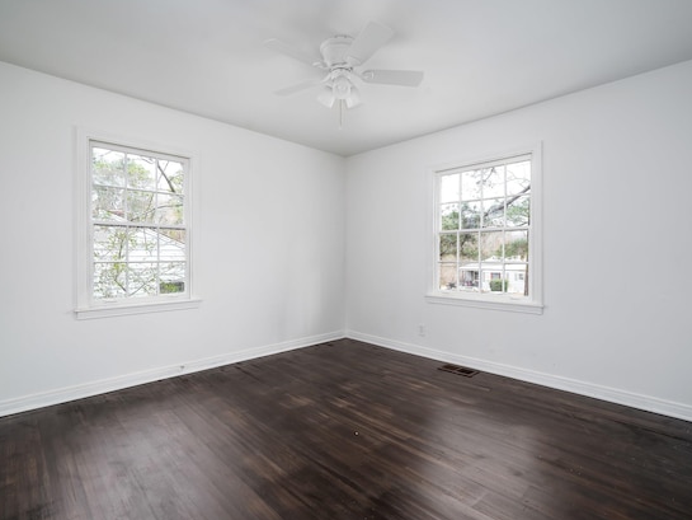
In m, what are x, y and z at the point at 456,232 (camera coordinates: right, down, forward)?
(1.34, -0.34, 4.37)

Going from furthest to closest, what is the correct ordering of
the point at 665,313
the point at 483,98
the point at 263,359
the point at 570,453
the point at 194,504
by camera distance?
the point at 263,359
the point at 483,98
the point at 665,313
the point at 570,453
the point at 194,504

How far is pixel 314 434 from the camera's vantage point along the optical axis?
2625 millimetres

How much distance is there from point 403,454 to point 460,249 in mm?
2640

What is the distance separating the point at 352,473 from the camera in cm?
214

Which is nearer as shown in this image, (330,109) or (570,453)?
(570,453)

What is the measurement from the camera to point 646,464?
221 cm

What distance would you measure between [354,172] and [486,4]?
3.42m

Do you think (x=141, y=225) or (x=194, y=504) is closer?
(x=194, y=504)

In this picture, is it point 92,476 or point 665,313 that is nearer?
point 92,476

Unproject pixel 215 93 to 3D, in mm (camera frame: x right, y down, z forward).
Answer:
(-1239, -1578, 3458)

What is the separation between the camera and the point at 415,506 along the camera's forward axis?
1860 mm

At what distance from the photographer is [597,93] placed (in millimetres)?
3236

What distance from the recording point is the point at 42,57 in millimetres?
2865

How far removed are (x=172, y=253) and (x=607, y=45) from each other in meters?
4.26

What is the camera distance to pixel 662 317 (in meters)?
2.94

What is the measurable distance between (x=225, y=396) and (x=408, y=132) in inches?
141

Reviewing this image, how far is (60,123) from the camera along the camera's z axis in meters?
3.19

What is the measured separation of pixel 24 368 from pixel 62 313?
0.49 meters

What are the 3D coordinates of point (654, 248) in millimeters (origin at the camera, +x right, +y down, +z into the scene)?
(2551, -94, 2969)

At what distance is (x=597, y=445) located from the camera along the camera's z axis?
2434 mm

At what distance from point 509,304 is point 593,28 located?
2.45 meters

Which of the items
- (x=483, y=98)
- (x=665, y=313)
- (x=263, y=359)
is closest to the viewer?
(x=665, y=313)
